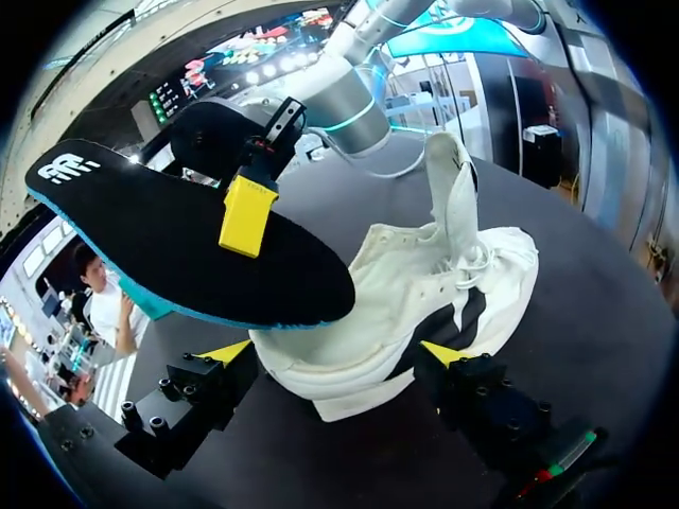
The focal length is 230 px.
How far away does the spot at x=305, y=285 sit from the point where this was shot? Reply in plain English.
Roughly 4.5 inches.

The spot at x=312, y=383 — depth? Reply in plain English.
Close to 5.2 inches.

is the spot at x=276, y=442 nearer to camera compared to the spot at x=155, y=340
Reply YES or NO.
YES

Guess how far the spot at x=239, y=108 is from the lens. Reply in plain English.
The spot at x=239, y=108 sits about 5.7 inches away.

